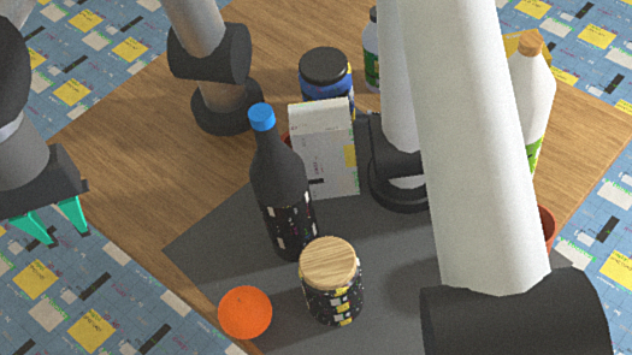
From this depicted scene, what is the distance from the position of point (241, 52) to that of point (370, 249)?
1.260 ft

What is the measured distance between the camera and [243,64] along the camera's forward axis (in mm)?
1134

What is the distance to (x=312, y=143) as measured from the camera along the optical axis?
98.9 centimetres

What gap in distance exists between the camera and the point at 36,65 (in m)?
2.54

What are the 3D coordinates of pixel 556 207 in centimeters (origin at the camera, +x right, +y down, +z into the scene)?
(38.6, 4.8, 103.9)

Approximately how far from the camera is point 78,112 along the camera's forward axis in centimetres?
237.8

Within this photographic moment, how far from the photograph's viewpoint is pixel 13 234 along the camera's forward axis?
6.891 feet

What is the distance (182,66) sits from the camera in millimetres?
1107

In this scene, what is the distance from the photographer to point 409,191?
104.8 cm

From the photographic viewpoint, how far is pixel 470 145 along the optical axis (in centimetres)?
46.4

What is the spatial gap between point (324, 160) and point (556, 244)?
1090 mm

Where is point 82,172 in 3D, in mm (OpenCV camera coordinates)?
(-400, -6, 1197)
